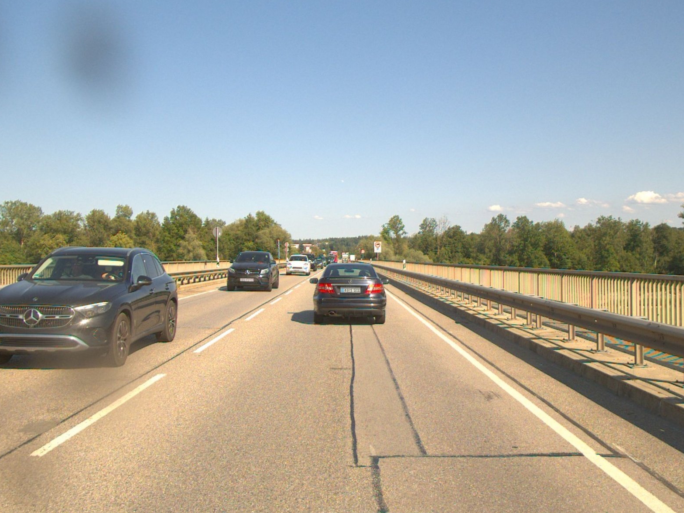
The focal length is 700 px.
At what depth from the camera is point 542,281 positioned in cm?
1738

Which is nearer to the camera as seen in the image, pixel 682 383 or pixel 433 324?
pixel 682 383

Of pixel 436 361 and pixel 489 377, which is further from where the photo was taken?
pixel 436 361

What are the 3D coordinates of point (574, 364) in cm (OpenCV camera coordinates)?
(321, 143, 970)

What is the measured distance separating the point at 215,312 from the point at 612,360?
39.9 feet

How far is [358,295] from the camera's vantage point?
50.3 feet

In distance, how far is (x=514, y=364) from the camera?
10.4 meters

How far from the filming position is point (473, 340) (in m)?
13.6

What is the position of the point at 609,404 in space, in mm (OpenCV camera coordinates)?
(2898, 1523, 7595)

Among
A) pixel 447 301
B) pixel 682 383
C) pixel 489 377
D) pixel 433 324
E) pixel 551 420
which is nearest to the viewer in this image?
pixel 551 420

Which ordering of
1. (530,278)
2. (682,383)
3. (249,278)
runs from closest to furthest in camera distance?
(682,383) < (530,278) < (249,278)

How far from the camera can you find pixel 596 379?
885 cm

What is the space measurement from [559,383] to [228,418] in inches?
170

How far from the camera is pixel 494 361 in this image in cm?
1088

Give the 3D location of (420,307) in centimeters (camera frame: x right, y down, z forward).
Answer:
(247, 154, 2218)

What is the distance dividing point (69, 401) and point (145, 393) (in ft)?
2.63

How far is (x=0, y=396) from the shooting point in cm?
771

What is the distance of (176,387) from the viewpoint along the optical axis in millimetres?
8338

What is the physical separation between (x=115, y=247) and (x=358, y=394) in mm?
6113

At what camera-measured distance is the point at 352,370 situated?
9.92 meters

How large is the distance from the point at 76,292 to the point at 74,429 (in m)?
3.87

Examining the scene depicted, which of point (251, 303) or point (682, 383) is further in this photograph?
point (251, 303)

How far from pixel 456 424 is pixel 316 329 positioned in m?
8.74
